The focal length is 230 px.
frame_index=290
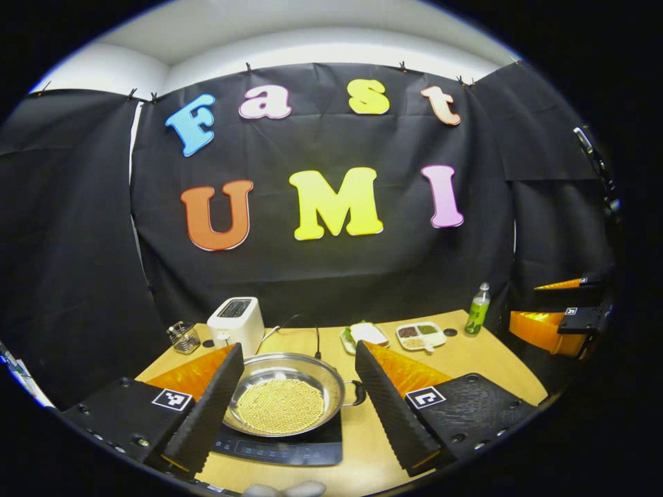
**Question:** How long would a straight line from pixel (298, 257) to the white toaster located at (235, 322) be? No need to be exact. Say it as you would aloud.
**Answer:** thirty-six centimetres

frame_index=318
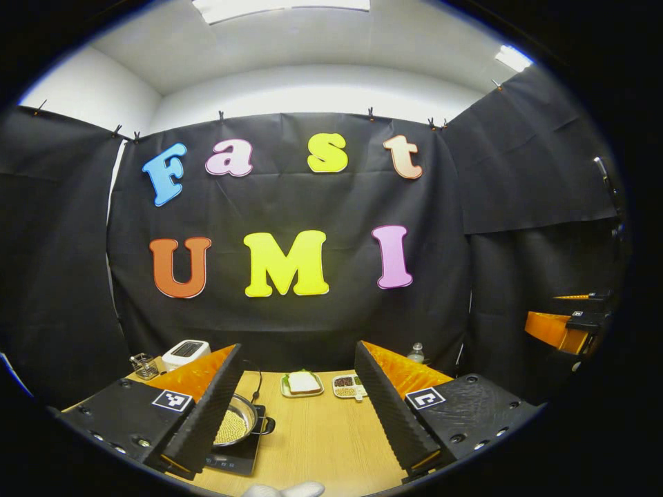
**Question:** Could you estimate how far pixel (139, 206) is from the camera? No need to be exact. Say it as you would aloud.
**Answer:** seventy-two centimetres

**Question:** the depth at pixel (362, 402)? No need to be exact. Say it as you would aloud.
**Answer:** fifty-three centimetres

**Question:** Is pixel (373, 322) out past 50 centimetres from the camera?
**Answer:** yes

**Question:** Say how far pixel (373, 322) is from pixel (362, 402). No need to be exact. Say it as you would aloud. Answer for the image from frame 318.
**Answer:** forty centimetres

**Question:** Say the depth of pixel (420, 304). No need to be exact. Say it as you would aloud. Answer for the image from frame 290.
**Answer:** eighty-six centimetres

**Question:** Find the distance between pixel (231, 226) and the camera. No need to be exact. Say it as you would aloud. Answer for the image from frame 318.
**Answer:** eighty-two centimetres

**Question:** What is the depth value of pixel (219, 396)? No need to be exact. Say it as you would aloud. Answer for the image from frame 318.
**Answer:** eight centimetres

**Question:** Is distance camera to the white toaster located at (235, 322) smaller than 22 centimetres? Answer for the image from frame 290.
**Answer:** no

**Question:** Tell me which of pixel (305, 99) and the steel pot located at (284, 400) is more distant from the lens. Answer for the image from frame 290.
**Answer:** pixel (305, 99)

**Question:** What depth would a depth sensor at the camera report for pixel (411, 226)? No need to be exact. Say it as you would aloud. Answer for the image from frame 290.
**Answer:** eighty-two centimetres

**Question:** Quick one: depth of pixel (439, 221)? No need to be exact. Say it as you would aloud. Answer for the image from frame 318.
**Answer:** ninety-five centimetres

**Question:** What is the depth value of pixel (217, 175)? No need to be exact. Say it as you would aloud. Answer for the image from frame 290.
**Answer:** seventy-three centimetres

